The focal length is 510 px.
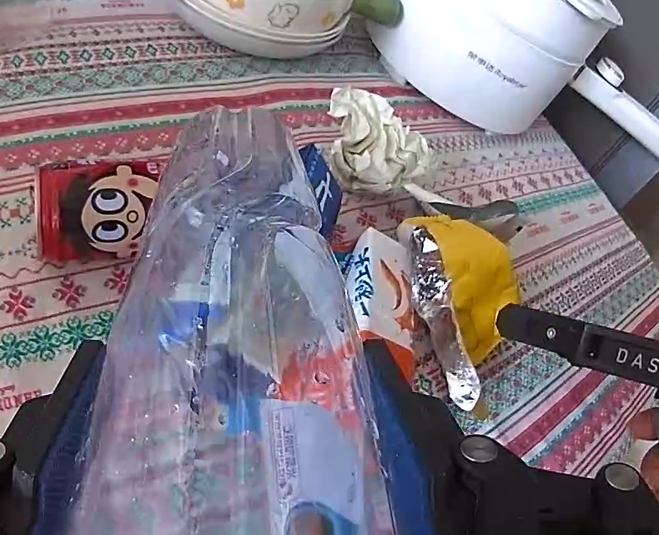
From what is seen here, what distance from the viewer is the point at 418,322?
0.329 metres

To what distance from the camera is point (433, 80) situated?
45.4cm

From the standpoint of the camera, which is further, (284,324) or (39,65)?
(39,65)

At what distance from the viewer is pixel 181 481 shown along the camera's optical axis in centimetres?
6.9

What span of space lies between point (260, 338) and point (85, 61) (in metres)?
0.339

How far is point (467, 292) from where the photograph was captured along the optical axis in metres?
0.303

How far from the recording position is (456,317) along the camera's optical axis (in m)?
0.305

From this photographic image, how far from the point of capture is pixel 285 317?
3.84 inches

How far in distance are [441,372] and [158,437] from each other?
267mm

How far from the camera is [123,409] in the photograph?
0.081 m

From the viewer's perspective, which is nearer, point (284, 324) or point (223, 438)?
point (223, 438)

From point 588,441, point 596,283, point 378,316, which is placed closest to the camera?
point 378,316

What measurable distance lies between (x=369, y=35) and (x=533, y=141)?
0.740 feet

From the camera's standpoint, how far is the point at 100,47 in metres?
0.346

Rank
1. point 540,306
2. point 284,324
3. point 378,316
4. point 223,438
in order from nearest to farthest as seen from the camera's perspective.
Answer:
1. point 223,438
2. point 284,324
3. point 378,316
4. point 540,306

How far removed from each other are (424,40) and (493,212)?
201 mm

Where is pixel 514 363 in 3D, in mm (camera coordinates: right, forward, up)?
(135, 351, -70)

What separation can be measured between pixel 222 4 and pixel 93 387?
35.5 centimetres

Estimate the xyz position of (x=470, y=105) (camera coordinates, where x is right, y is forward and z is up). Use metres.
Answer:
(0.140, 0.463, 0.151)

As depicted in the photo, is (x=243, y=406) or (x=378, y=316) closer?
(x=243, y=406)

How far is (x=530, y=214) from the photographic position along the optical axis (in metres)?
0.462

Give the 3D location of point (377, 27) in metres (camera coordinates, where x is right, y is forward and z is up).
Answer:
(0.055, 0.472, 0.236)
